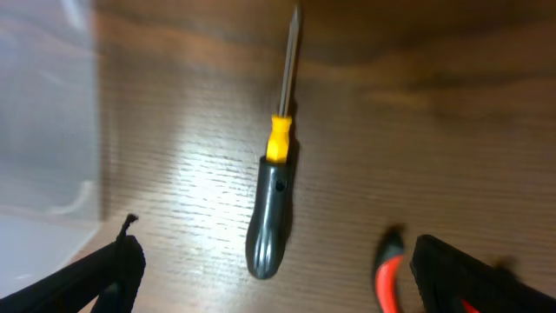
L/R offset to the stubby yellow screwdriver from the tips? Something like 0.6 centimeters to the left.
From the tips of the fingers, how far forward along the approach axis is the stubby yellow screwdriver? Something like 5.2 centimeters.
